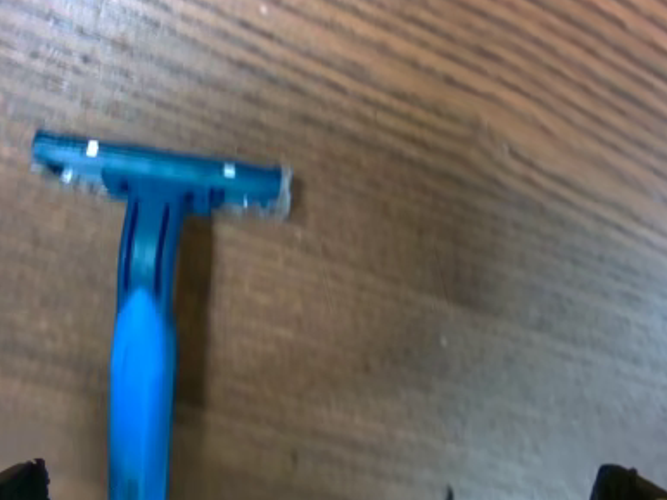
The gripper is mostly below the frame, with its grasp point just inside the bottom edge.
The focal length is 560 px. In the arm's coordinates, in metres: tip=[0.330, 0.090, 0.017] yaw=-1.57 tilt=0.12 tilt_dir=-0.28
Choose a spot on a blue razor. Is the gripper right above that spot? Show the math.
Blue razor: at (173, 185)
Where the gripper would land: (313, 409)
Gap right in the image ~ -0.023 m
Gap up in the image ~ 0.050 m
Image right, in the arm's axes = (cos(yaw), sin(yaw)) = (cos(-1.57), sin(-1.57)) = (0.001, -1.000)
Image up, in the arm's axes = (-sin(yaw), cos(yaw)) = (1.000, 0.001)
Move = gap right * image right + gap up * image up = -0.023 * (0.001, -1.000) + 0.050 * (1.000, 0.001) = (0.050, 0.023) m
New position = tip + move = (0.330, 0.090) + (0.050, 0.023) = (0.380, 0.113) m
Distance to move = sqrt(0.050**2 + 0.023**2) = 0.055 m
Lined up (within 0.02 m)? 0.055 >= 0.02, so no
